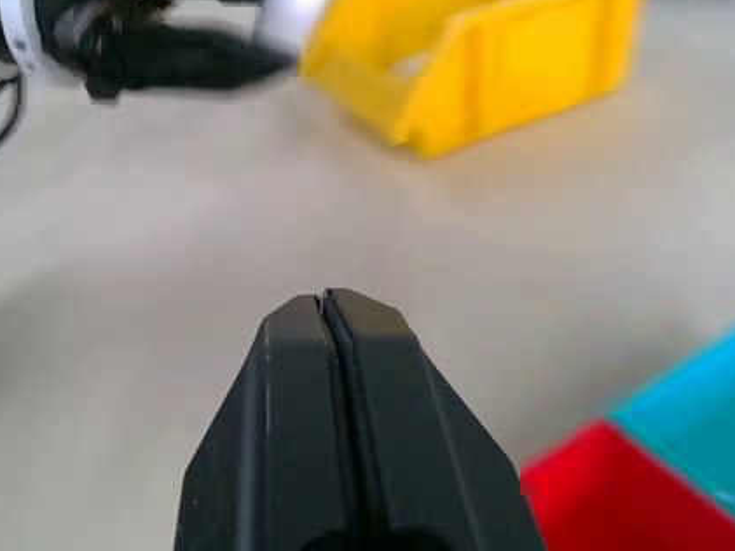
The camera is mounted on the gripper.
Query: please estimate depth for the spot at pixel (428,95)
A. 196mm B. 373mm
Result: B
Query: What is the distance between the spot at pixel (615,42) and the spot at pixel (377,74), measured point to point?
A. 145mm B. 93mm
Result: A
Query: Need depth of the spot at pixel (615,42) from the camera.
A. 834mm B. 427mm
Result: B
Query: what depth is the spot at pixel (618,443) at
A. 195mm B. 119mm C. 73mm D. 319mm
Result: A
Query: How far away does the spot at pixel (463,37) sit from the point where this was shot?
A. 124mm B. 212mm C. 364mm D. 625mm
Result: C
